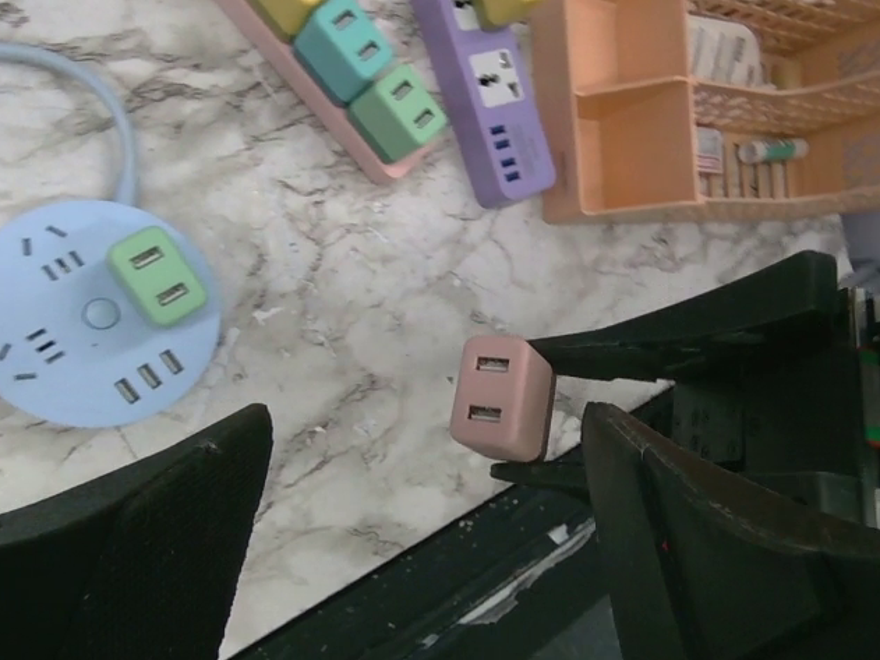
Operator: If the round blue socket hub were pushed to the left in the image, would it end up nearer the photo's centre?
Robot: no
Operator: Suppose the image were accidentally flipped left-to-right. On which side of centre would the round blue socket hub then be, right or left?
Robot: right
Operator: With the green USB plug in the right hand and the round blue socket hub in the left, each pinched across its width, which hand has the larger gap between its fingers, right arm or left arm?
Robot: left arm
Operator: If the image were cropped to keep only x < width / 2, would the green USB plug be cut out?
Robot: no
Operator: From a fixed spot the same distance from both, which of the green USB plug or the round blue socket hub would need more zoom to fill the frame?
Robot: the green USB plug
